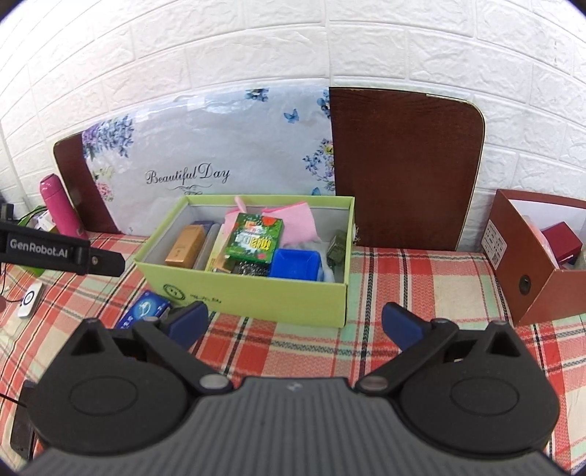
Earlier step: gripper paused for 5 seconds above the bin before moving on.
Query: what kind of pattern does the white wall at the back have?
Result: Raised brick pattern
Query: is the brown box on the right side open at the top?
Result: Yes, it's open
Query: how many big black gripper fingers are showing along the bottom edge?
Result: There are two black gripper fingers.
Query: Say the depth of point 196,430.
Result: Around 40 mm.
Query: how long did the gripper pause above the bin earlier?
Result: It paused for 5 seconds.
